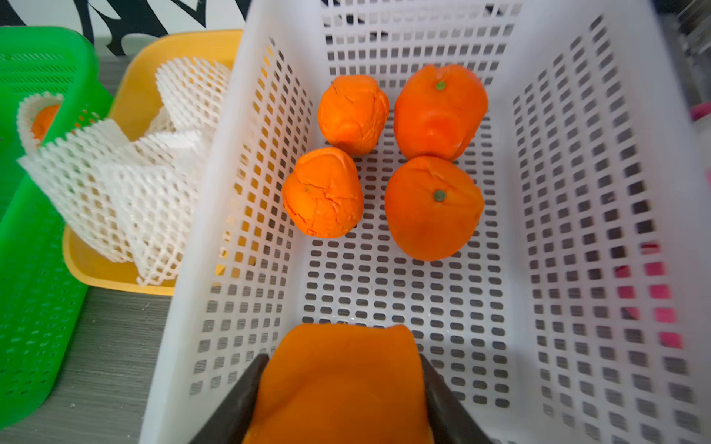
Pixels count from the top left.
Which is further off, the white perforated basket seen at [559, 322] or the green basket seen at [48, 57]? The green basket is further away.
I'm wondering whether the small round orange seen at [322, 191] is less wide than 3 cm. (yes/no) no
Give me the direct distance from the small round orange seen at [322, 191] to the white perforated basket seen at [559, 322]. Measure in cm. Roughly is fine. It comes to 20 cm.
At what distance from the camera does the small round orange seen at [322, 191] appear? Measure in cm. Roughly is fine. I'd say 19 cm.
